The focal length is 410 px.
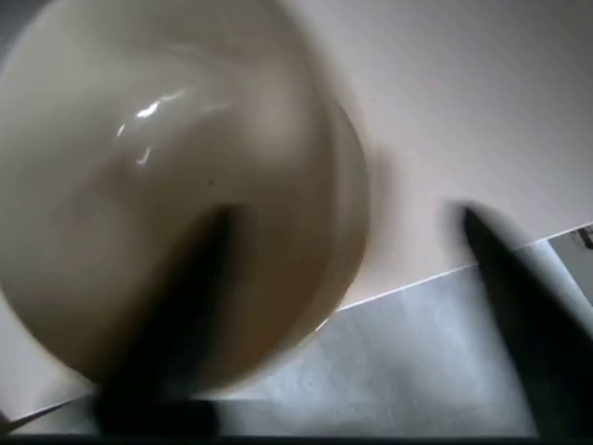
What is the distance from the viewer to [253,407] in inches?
26.20

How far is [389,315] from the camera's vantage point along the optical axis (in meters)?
0.603

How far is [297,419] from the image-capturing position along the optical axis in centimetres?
64.4

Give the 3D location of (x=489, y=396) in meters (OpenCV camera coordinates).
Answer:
(0.278, 0.250, 0.561)

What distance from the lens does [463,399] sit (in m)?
0.569

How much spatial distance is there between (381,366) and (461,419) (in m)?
0.134

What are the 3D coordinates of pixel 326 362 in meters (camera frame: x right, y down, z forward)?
(0.048, 0.220, 0.631)

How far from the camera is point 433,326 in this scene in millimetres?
585

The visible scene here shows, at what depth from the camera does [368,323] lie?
0.612 m

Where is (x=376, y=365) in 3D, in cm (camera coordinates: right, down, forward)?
(12.2, 21.8, 60.8)

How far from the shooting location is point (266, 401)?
25.96 inches

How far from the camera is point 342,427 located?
0.629m

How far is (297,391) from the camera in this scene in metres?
0.645
